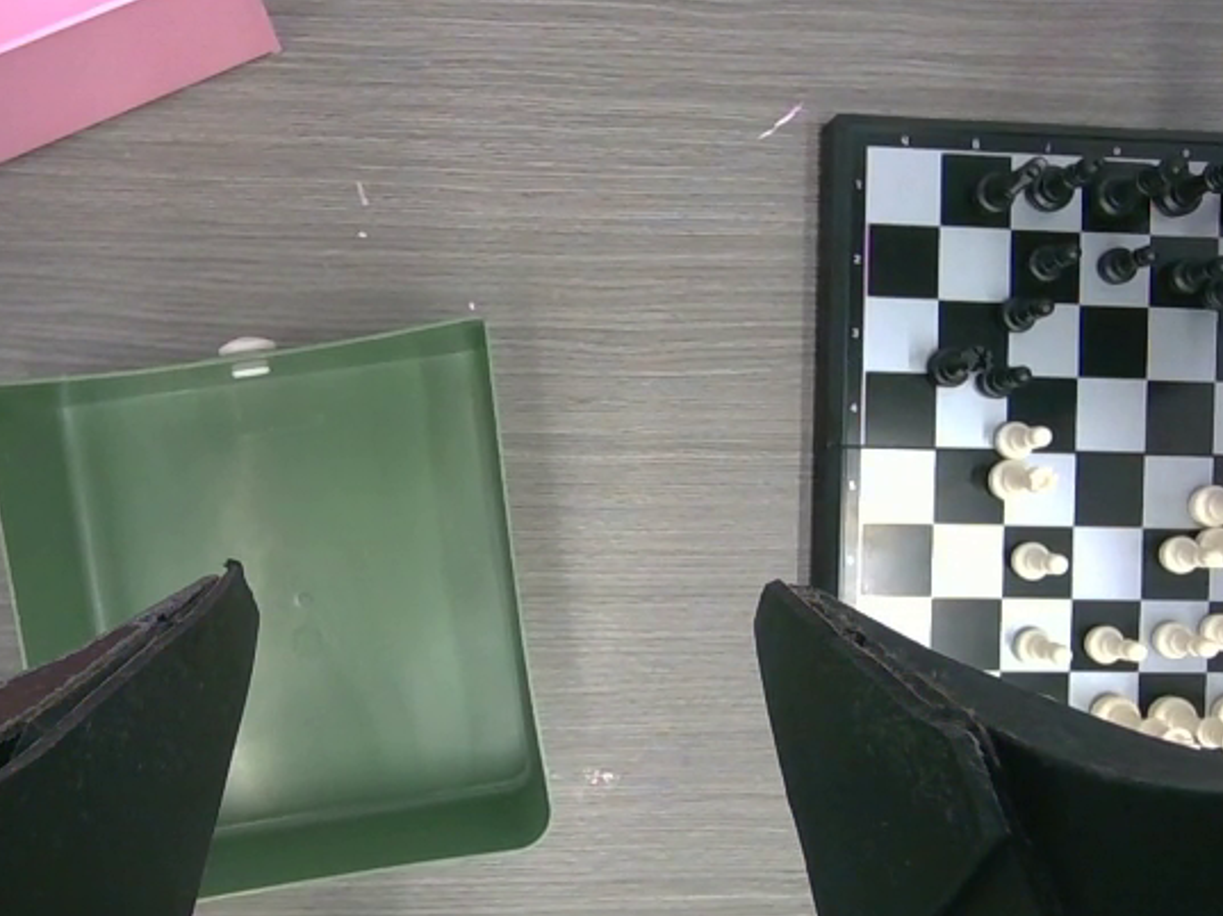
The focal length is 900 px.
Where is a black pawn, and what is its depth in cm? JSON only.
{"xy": [996, 190], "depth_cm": 37.5}
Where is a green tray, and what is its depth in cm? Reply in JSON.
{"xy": [338, 468], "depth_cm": 38.2}
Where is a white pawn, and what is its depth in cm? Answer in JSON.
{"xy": [1016, 440], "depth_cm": 37.4}
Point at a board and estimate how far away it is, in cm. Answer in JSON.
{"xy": [1144, 388], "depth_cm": 38.5}
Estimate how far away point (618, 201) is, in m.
0.389
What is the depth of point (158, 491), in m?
0.377
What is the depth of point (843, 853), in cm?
11.0
